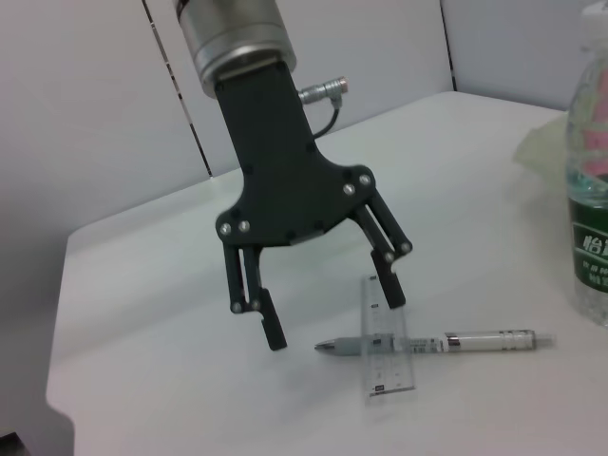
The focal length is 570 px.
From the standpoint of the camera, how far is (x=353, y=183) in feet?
1.00

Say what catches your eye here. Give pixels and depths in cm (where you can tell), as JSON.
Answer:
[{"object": "bottle", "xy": [594, 238], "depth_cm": 31.5}, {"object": "clear ruler", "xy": [385, 356]}, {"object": "pen", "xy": [446, 340], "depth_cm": 35.8}]

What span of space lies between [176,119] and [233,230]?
1.731ft

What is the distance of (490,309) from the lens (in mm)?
389

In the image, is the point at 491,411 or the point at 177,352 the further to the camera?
the point at 177,352

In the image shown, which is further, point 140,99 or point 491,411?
point 140,99

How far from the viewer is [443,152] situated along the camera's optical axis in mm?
673

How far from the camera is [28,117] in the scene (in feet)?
2.38

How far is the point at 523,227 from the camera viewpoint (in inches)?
18.61

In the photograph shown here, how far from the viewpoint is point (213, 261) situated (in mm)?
578

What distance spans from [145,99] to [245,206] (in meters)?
0.52

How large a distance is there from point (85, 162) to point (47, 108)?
0.08 metres

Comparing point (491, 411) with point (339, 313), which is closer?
point (491, 411)

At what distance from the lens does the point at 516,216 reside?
49.3 cm

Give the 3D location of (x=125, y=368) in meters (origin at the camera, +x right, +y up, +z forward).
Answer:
(-0.142, -0.107, 0.446)

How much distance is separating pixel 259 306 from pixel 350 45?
0.61 metres

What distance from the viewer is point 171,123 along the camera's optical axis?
2.607 ft

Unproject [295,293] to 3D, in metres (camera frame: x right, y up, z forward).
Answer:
(-0.012, -0.053, 0.478)
